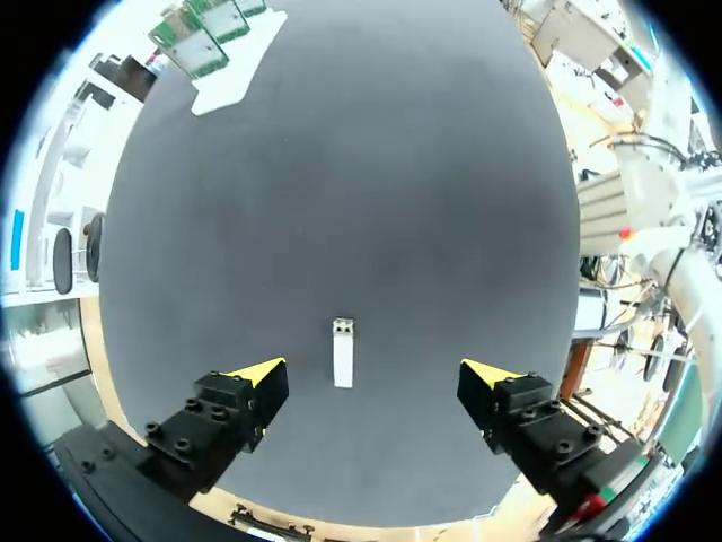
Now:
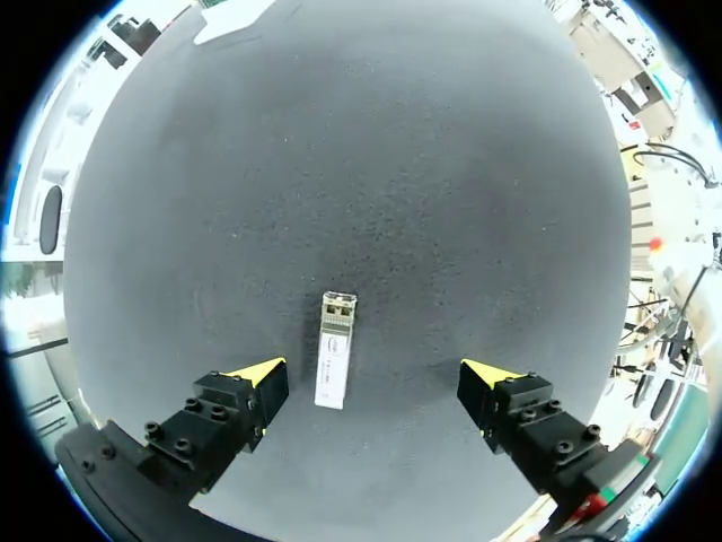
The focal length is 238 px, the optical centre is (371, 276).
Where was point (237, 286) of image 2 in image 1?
[280, 321]
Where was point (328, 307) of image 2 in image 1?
[337, 329]
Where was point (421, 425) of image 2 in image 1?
[402, 397]
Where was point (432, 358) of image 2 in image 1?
[402, 353]
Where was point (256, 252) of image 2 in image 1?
[290, 300]
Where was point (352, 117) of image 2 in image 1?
[337, 205]
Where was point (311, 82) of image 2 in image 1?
[304, 174]
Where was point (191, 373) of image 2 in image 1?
hidden
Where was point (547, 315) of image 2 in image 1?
[484, 321]
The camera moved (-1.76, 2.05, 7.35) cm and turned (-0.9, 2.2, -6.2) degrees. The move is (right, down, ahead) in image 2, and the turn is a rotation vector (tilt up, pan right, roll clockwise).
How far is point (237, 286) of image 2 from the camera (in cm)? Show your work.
Match in image 1: (280, 321)
Lens distortion: too large to triangulate
Estimated depth: about 10.3 cm
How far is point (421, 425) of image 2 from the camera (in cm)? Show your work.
Match in image 1: (402, 397)
Lens distortion: too large to triangulate
Estimated depth: about 10.3 cm
